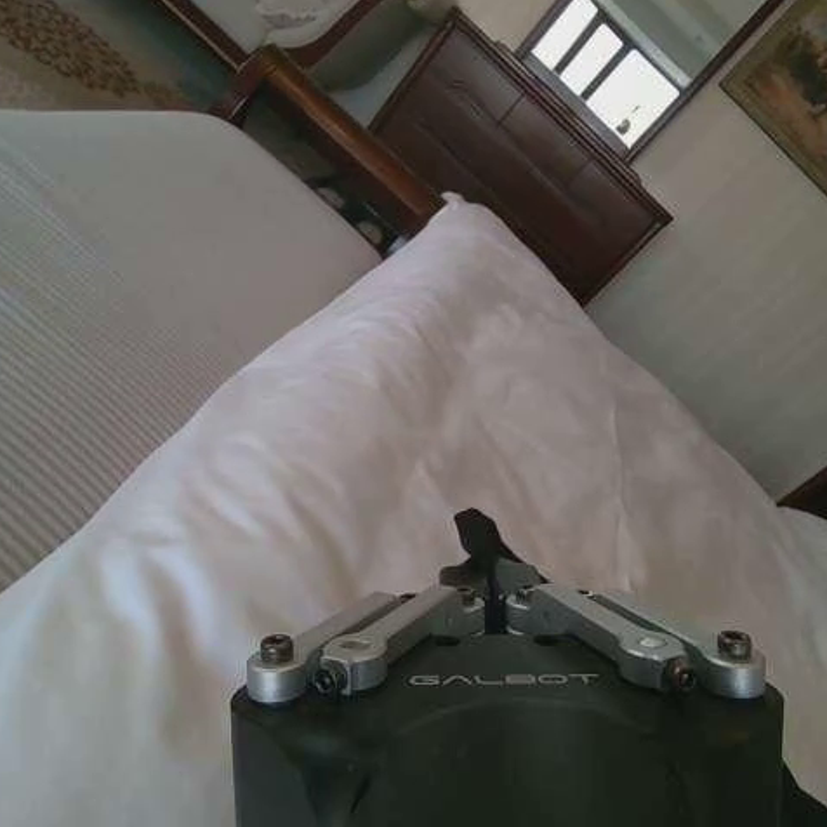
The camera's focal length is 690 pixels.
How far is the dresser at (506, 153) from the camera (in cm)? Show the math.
Actual size ≈ 112.3 cm
Edges: (414, 68), (624, 263)
Apparent size = √((624 - 414)² + (263 - 68)²) = 287 px
Depth = focal length · actual size / apparent size = 690 · 112.3 / 287 = 270.0 cm
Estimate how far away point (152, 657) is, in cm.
26.6
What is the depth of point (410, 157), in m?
2.762
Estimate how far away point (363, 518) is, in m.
0.407
